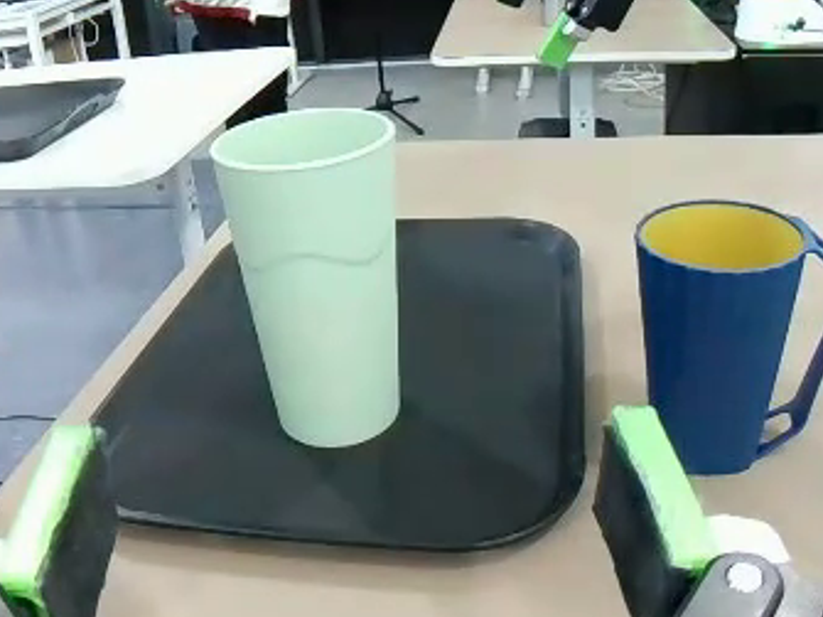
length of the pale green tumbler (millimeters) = 171
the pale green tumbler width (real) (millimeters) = 72
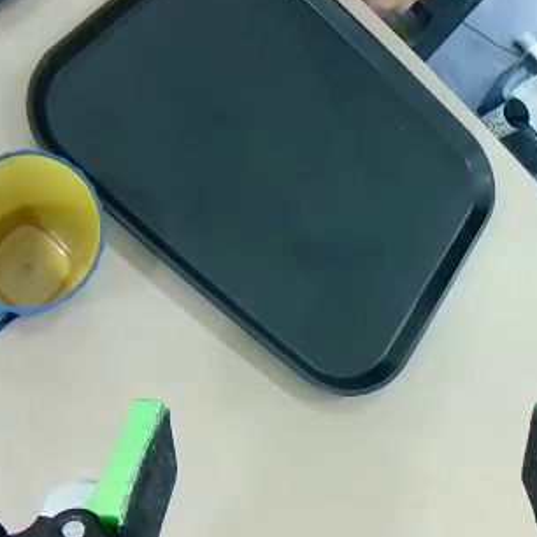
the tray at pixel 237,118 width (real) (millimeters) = 344
